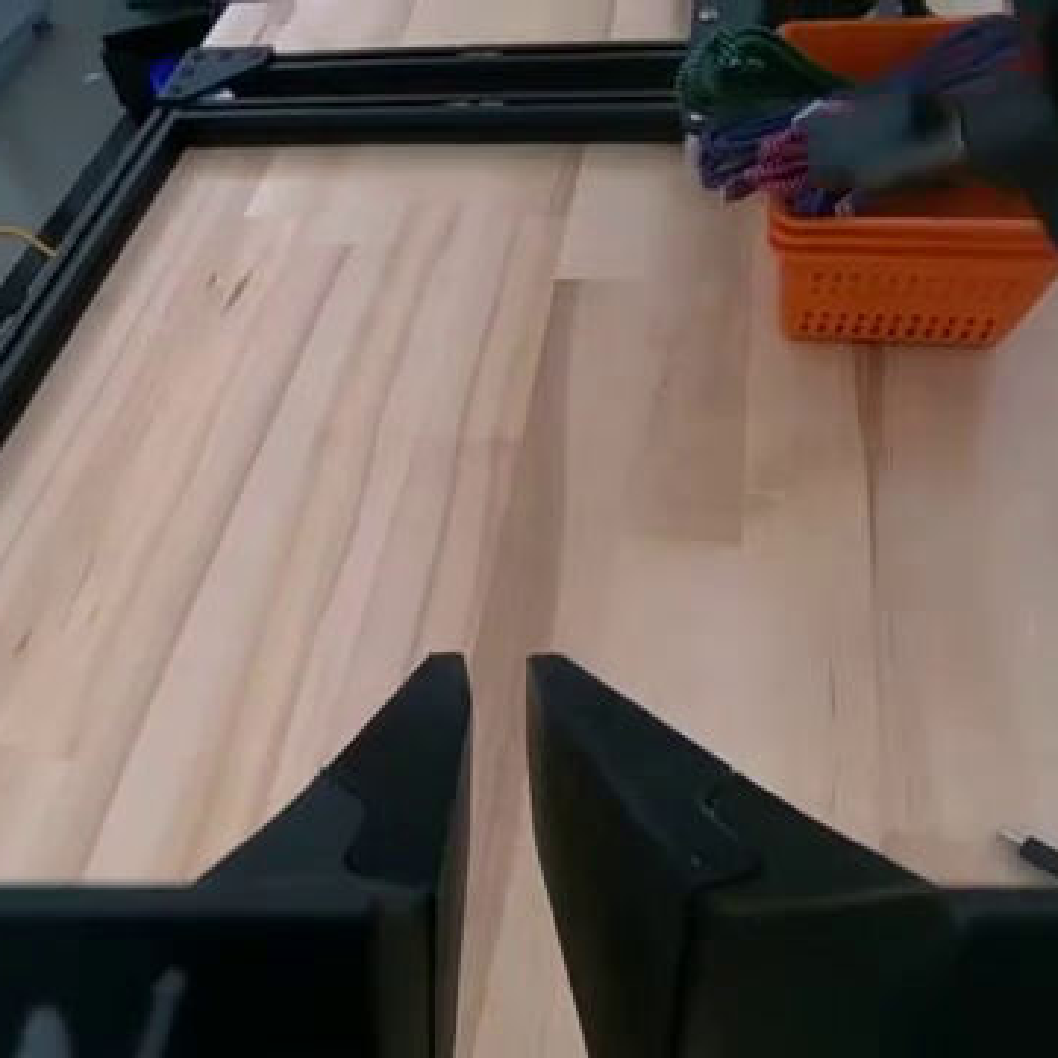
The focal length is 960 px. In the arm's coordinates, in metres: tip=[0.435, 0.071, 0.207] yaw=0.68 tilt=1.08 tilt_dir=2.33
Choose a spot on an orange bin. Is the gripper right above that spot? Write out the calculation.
Orange bin: at (933, 268)
Going straight down, the gripper lands: below the picture
Error right in the picture: about 0.170 m
Error up in the picture: about 0.260 m
Picture right, in the arm's axes = (cos(yaw), sin(yaw)) = (cos(0.68), sin(0.68)) = (0.778, 0.629)
Picture up, in the arm's axes = (-sin(yaw), cos(yaw)) = (-0.629, 0.778)
Move = error right * picture right + error up * picture up = 0.170 * (0.778, 0.629) + 0.260 * (-0.629, 0.778) = (-0.031, 0.309) m
Target = tip + move = (0.435, 0.071) + (-0.031, 0.309) = (0.404, 0.380) m
Distance to move = sqrt((-0.031)^2 + 0.309^2) = 0.311 m
Lined up (within 0.02 m)? 0.311 >= 0.02, so no
